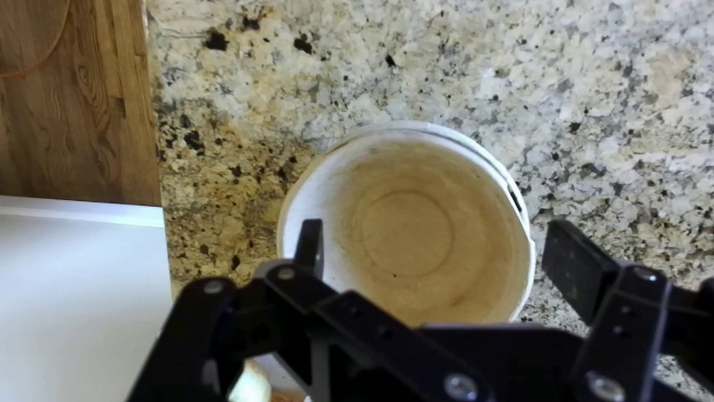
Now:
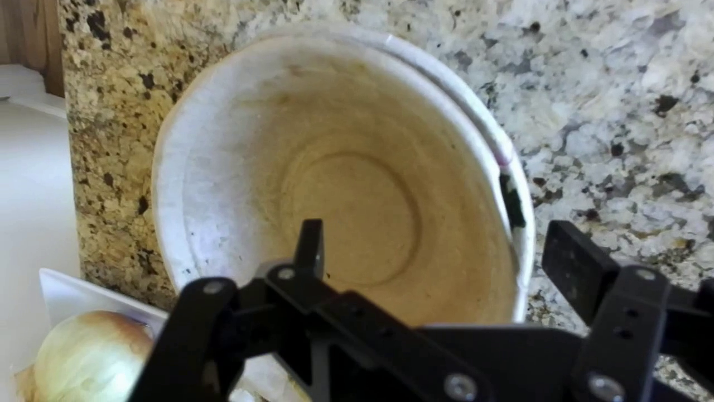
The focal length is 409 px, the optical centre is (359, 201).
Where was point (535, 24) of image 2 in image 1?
[495, 96]
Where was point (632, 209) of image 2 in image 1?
[572, 188]
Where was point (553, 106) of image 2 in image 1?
[515, 139]
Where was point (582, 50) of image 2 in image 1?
[524, 106]
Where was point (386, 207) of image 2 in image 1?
[429, 221]
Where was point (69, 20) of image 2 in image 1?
[168, 140]
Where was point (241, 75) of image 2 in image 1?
[339, 159]
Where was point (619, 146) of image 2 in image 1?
[556, 154]
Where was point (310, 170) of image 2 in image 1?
[373, 208]
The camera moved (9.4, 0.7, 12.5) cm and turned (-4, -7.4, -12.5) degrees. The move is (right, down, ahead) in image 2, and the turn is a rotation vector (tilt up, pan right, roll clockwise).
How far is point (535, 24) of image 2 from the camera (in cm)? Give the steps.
Match in image 1: (495, 96)
Lens distortion: small
Corrected for the turn = (495, 96) rotated by (4, 7.4, 12.5) degrees = (584, 99)
Shift in y = 99 - 24 = 75 px
Pixels from centre = 99 - 201 = -102 px
Depth = (focal length * move down - pixels from centre * move ahead) / shift = (409 * 0.7 - (-102) * 12.5) / 75 = (286.3 - (-1275)) / 75 = 1561.3 / 75 = 20.8 cm
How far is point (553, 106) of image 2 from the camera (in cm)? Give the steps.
Match in image 1: (515, 139)
Lens distortion: small
Corrected for the turn = (515, 139) rotated by (4, 7.4, 12.5) degrees = (595, 149)
Shift in y = 149 - 106 = 43 px
Pixels from centre = 149 - 201 = -52 px
Depth = (focal length * move down - pixels from centre * move ahead) / shift = (409 * 0.7 - (-52) * 12.5) / 43 = (286.3 - (-650)) / 43 = 936.3 / 43 = 21.8 cm
